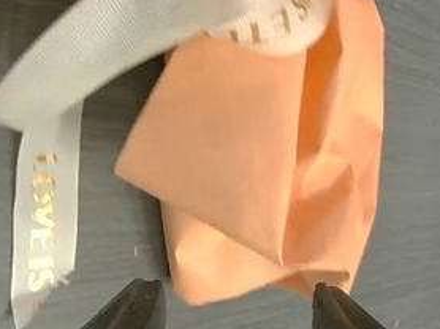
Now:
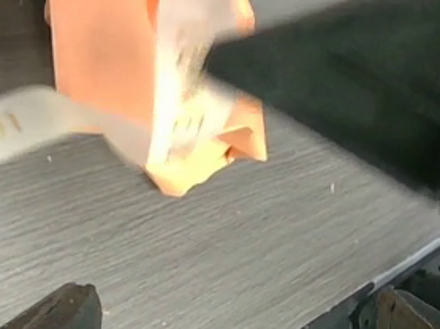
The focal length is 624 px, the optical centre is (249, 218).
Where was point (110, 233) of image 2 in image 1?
out of view
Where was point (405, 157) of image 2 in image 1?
moved
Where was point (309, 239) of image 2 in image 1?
out of view
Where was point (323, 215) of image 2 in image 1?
out of view
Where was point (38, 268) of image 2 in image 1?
out of view
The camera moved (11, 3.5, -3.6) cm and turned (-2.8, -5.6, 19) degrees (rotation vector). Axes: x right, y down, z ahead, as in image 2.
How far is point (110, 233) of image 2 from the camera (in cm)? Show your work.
Match in image 1: out of view, so can't triangulate
Estimated depth ≈ 35.1 cm
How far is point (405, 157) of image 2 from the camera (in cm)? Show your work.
Match in image 1: it moved, so can't triangulate
Estimated depth ≈ 18.8 cm
